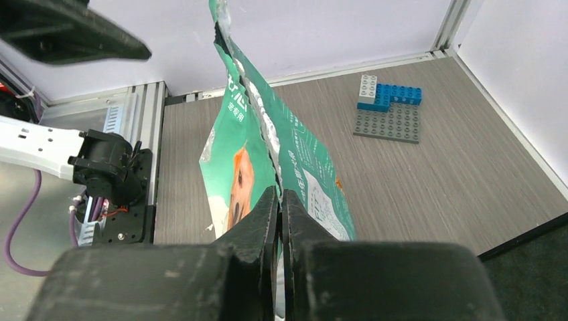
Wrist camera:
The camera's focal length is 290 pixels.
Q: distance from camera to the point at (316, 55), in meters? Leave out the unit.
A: 0.732
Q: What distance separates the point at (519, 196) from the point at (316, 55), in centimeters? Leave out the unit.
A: 52.0
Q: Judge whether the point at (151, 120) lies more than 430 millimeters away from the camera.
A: Yes.
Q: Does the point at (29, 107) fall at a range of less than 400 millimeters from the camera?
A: No.
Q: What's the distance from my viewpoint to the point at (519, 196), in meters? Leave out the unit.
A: 0.492
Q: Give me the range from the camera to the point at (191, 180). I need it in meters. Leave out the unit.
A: 0.560
